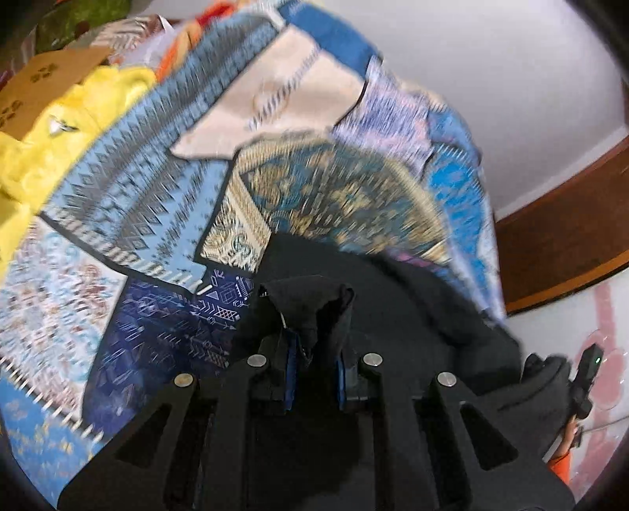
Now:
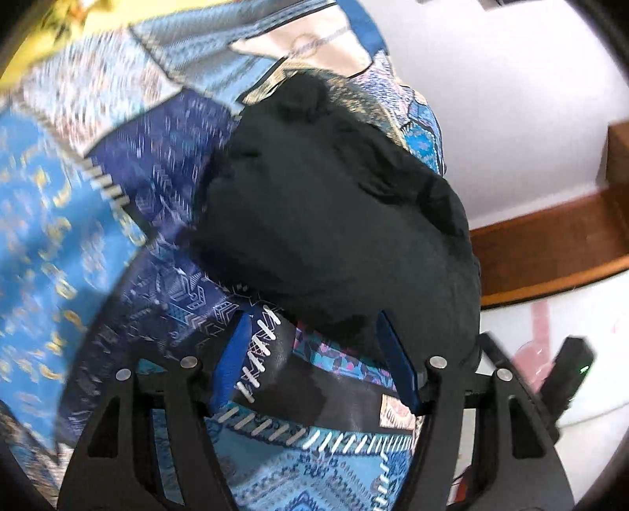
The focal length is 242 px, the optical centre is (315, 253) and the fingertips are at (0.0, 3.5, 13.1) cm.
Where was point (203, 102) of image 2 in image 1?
[151, 292]
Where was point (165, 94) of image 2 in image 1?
[112, 297]
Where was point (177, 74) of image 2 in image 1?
[115, 252]
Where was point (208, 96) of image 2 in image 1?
[157, 272]
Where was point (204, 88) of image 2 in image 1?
[150, 258]
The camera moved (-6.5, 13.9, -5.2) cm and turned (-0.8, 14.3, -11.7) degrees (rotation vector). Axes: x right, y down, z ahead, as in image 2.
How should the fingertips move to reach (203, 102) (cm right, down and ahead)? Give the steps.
In image 1: (151, 292)
Lens distortion: noticeable, but triangulation still works here
With the camera's turn undone = (151, 292) rotated by (0.8, -14.3, 11.7) degrees = (37, 248)
Disparity in x = 37 − 203 = -166 px
Pixels from centre = 37 − 315 = -278 px
Depth = (focal length × move right − pixels from centre × move ahead) / disparity = (242 × (-6.5) − (-278) × (-5.2)) / (-166) = (-1573 − 1445.6) / (-166) = -3018.6 / (-166) = 18.2 cm
Right of the camera ≈ -10.9 cm
Down from the camera ≈ -14.6 cm
Offset = (right, down, depth) − fingertips = (-10.9, -14.6, 18.2) − (0.0, 3.5, 13.1) = (-10.9, -18.1, 5.1) cm
Is that point where the fingertips would close? no
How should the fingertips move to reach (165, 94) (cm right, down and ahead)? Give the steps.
In image 1: (112, 297)
Lens distortion: too large to triangulate
Depth by eye ≈ 14.7 cm
Right of the camera ≈ -13.2 cm
Down from the camera ≈ -14.0 cm
Offset = (right, down, depth) − fingertips = (-13.2, -14.0, 14.7) − (0.0, 3.5, 13.1) = (-13.2, -17.5, 1.6) cm
Is that point where the fingertips would close? no
